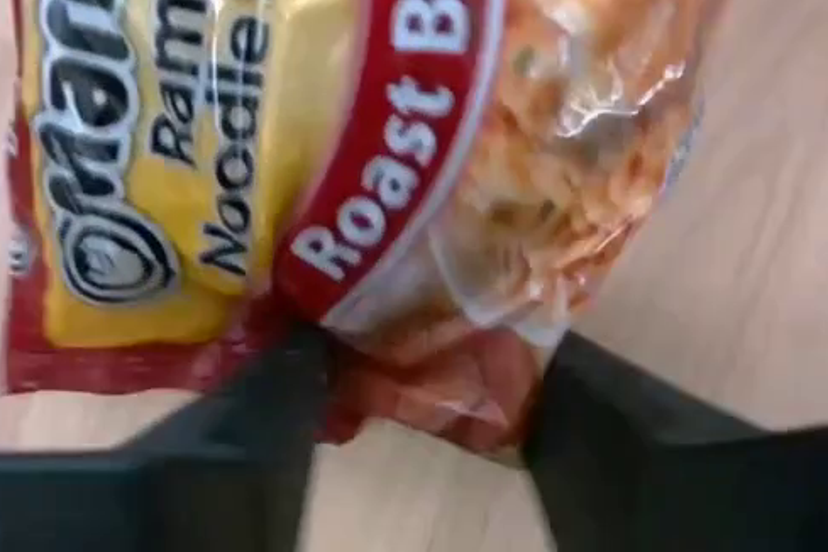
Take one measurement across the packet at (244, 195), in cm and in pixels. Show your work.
True size ≈ 8.9 cm
Edge pixels: (13, 194), (658, 197)
Size in pixels = √((658 − 13)² + (197 − 194)²) = 645 px
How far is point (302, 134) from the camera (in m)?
0.068
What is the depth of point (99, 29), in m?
0.066
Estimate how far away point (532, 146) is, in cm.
6.5
